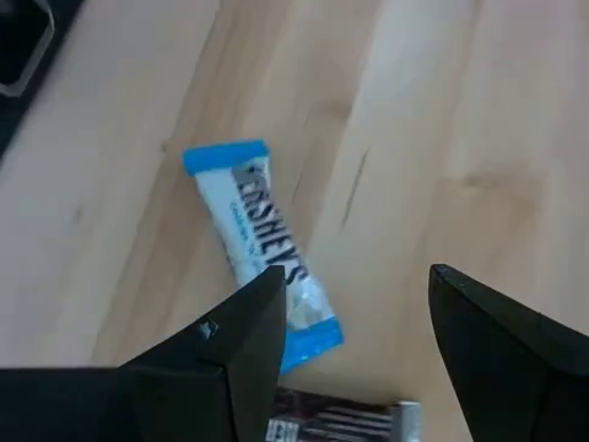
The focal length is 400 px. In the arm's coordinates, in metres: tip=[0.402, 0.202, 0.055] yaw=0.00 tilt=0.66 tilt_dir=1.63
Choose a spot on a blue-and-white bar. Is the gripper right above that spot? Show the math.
Blue-and-white bar: at (261, 251)
Spot straight below the gripper: (363, 304)
Error right in the image ~ -0.038 m
Error up in the image ~ 0.018 m
Image right, in the arm's axes = (cos(yaw), sin(yaw)) = (cos(0.00), sin(0.00)) = (1.000, 0.000)
Image up, in the arm's axes = (-sin(yaw), cos(yaw)) = (0.000, 1.000)
Move = error right * image right + error up * image up = -0.038 * (1.000, 0.000) + 0.018 * (0.000, 1.000) = (-0.038, 0.018) m
Target = tip + move = (0.402, 0.202) + (-0.038, 0.018) = (0.364, 0.220) m
Distance to move = sqrt((-0.038)**2 + 0.018**2) = 0.042 m
Lined up (within 0.02 m)? 0.042 >= 0.02, so no
